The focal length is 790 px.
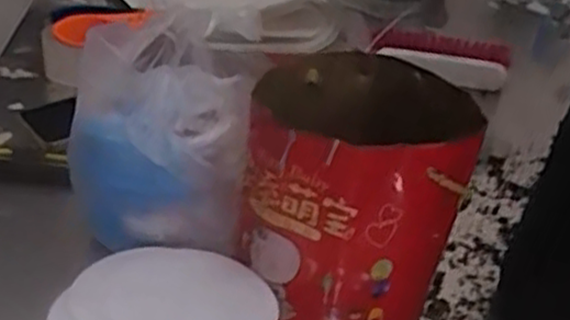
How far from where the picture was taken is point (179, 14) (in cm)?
64.0

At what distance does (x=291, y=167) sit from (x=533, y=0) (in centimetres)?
95.8

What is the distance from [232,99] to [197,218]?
99mm

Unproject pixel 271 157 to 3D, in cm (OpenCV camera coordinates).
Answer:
(-0.9, -0.2, 55.1)

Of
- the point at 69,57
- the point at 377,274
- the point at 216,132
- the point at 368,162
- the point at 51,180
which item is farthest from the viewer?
the point at 69,57

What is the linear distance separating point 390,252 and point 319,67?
0.17 meters

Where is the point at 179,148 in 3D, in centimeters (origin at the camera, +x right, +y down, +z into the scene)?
(-7.5, -0.8, 56.3)

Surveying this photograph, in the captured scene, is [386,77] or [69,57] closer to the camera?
[386,77]

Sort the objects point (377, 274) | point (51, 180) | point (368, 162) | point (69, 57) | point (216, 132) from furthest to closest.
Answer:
point (69, 57) → point (51, 180) → point (216, 132) → point (377, 274) → point (368, 162)

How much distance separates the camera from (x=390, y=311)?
0.60 meters

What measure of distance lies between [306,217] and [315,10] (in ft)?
1.89

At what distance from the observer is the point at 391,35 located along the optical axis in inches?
42.01

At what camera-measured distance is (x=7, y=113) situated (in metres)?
0.83

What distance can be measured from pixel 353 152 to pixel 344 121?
151 mm

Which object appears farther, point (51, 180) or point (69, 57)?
point (69, 57)

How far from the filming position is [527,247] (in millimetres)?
709

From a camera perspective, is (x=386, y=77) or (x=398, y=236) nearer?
(x=398, y=236)

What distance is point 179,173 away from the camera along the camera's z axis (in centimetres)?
57.7

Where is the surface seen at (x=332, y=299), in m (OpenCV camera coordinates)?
(0.035, 0.104, 0.581)

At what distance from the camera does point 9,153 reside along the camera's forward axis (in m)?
0.75

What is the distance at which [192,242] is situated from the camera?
2.074 feet

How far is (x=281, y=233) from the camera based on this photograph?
57.2 cm

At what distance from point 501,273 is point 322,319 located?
213 millimetres
